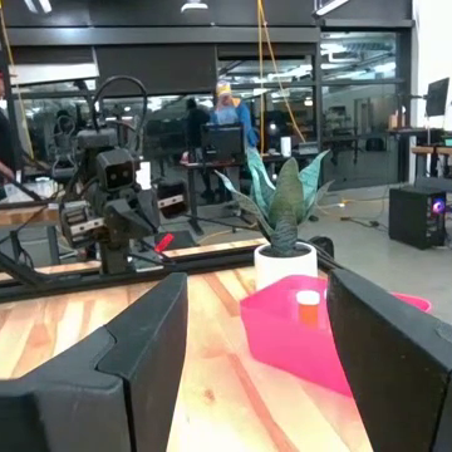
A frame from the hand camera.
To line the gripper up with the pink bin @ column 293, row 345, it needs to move 5.8 centimetres to the right.
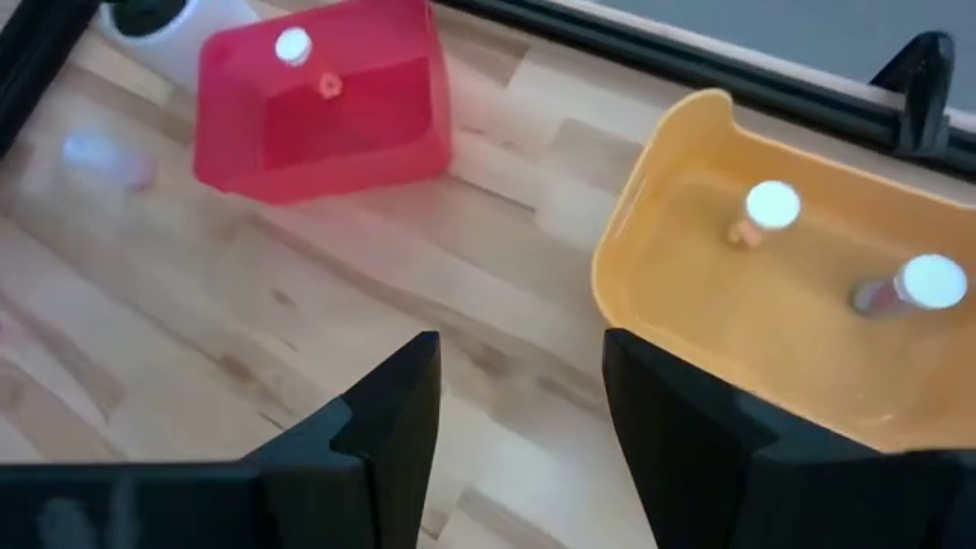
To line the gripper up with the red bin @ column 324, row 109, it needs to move 14.8 centimetres to the left.
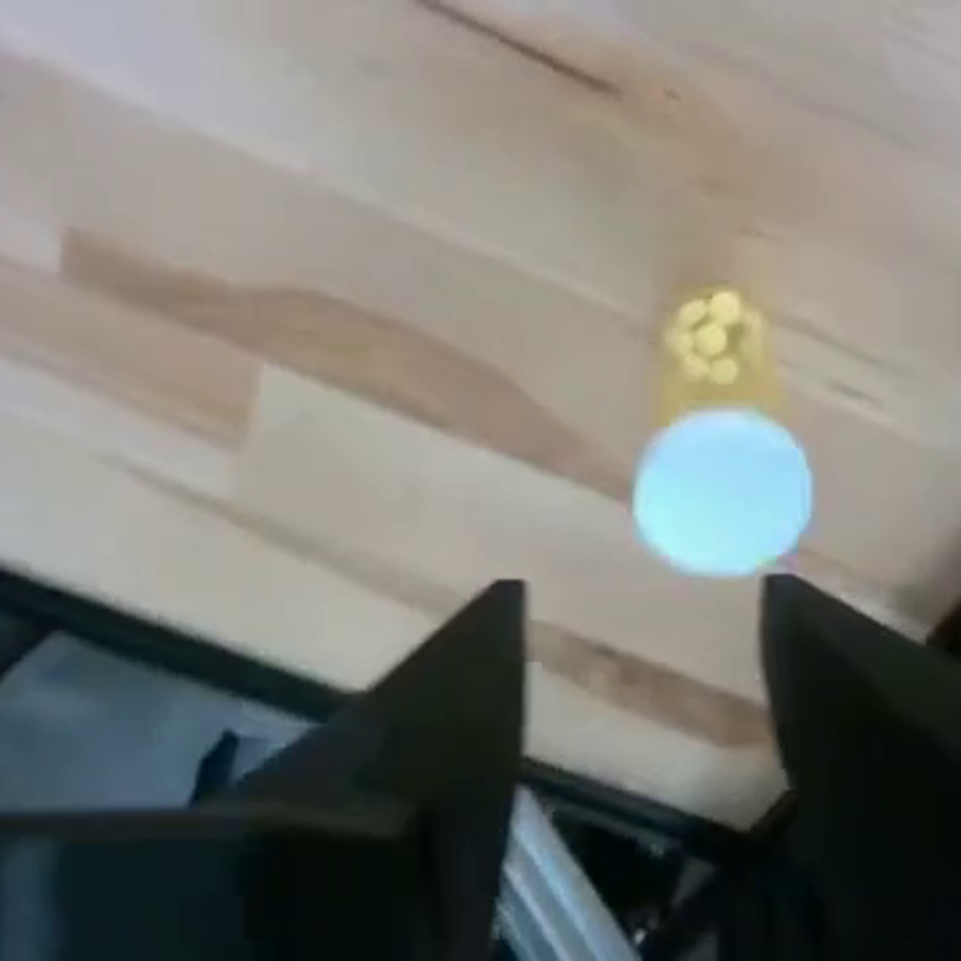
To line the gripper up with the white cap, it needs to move 1.2 centimetres to the right.
